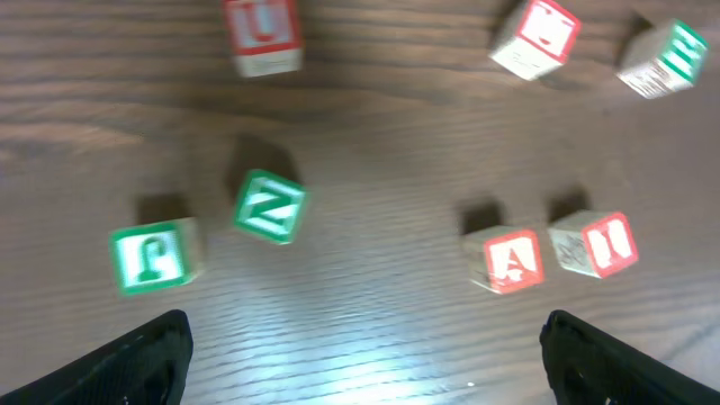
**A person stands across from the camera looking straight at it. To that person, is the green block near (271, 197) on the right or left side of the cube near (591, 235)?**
right

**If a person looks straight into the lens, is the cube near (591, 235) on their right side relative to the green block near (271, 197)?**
no

